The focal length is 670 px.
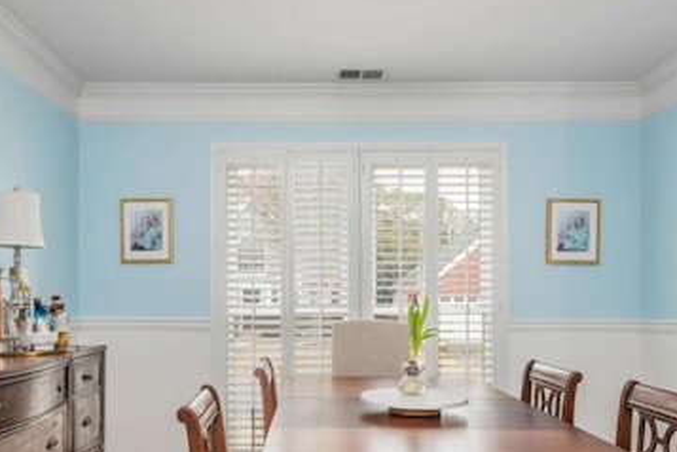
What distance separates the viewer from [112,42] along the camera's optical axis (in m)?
3.49

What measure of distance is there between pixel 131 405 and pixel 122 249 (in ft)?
3.17

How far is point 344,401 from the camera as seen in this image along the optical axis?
93.2 inches

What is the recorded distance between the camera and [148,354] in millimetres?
4061

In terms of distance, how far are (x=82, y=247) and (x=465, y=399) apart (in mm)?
2817

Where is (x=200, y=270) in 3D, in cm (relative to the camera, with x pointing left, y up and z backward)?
(86, -28, -412)

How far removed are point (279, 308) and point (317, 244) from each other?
465 mm

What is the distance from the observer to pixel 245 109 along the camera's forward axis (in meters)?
4.22

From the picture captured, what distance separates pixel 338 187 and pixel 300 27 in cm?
116

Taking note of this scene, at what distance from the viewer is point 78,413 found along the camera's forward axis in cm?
271

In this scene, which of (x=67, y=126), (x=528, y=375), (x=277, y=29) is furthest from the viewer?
(x=67, y=126)

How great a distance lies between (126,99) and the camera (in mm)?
4193

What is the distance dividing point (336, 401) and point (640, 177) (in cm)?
282

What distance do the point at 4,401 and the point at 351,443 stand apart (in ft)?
3.73

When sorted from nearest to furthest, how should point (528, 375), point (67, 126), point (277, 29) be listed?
point (528, 375), point (277, 29), point (67, 126)

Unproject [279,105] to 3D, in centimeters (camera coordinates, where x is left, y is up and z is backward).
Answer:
(37, 74, -423)

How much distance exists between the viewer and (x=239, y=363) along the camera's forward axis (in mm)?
4086

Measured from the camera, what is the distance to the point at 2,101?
321 cm

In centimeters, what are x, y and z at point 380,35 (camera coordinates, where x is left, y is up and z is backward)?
(-20, 93, -341)

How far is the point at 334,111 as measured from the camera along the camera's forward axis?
4.23 metres

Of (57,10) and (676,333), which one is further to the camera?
(676,333)

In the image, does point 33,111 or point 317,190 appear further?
point 317,190

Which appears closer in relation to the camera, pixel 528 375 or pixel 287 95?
pixel 528 375
